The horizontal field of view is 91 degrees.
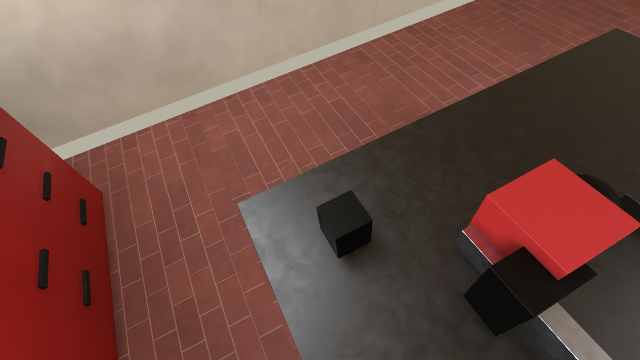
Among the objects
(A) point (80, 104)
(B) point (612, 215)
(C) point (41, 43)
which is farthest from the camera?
(A) point (80, 104)

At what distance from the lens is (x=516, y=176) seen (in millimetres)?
1077

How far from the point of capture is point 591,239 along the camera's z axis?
0.67m

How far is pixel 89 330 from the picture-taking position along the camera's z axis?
1539 mm

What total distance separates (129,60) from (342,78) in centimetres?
174.2

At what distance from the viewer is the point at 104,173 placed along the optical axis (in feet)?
8.00

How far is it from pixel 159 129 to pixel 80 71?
0.66 meters

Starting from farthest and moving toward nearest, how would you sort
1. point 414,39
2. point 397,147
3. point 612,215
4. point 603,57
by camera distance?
point 414,39 > point 603,57 > point 397,147 > point 612,215

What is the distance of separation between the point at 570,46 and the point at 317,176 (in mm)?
3021

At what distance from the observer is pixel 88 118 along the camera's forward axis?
262.8 centimetres

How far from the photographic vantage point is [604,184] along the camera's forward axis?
767mm

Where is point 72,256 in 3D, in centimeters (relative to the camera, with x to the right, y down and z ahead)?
(-131.7, 40.7, 166.9)

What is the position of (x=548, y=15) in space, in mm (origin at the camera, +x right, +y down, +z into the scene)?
(2271, -1635, 3117)

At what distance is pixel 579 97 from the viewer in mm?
1265

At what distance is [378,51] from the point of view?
3036mm

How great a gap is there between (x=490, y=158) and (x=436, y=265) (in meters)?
0.47

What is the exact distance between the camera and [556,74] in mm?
1358

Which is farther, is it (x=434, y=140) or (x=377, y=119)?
(x=377, y=119)

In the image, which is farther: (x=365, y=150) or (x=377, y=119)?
(x=377, y=119)

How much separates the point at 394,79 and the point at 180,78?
6.165 feet

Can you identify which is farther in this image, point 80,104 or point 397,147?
point 80,104

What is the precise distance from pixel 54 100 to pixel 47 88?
0.344ft

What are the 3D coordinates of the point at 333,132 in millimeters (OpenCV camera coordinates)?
(106, -373, 2460)
